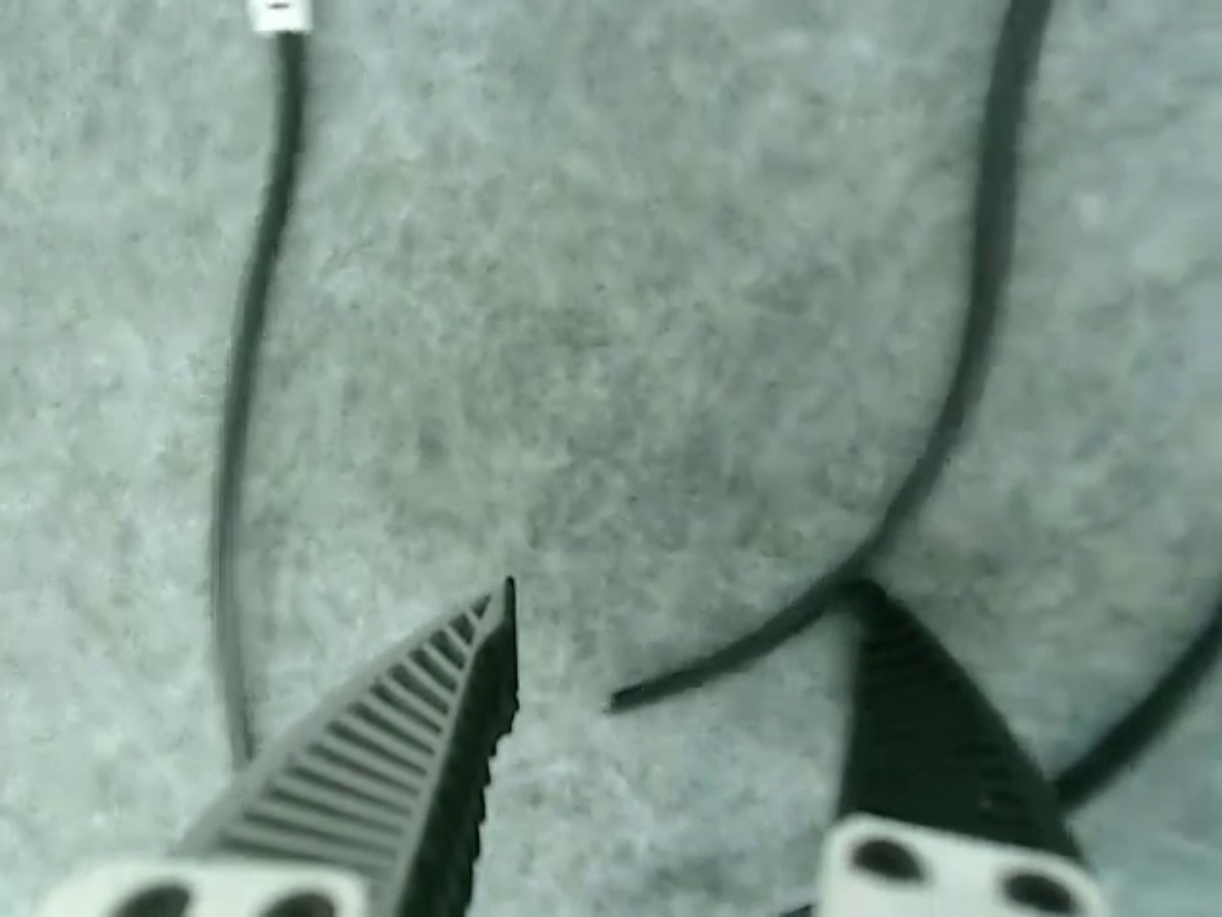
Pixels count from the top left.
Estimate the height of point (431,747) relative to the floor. It's 45 mm up.
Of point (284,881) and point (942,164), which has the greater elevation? It's point (284,881).
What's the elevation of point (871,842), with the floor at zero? It's 46 mm up.
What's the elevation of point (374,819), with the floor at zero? It's 55 mm up.
